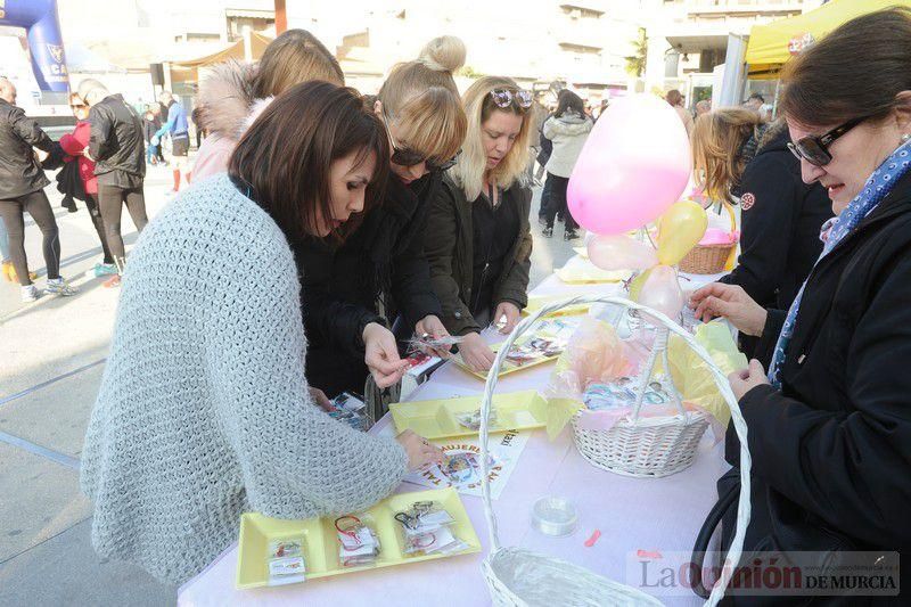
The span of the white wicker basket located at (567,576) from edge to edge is 37 centimetres.
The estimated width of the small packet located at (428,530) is 8 centimetres.
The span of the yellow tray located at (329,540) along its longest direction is 32 centimetres.
